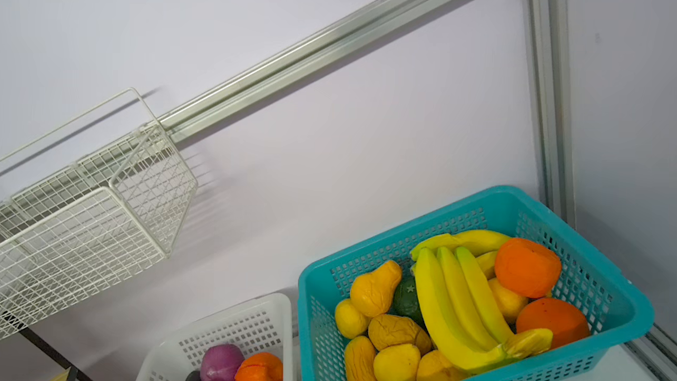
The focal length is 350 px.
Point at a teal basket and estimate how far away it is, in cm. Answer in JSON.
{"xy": [594, 285], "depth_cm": 38.2}
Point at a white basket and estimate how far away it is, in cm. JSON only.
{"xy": [253, 325], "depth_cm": 57.6}
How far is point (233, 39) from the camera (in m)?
0.394
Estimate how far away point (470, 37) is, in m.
0.422
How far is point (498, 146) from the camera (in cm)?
50.2
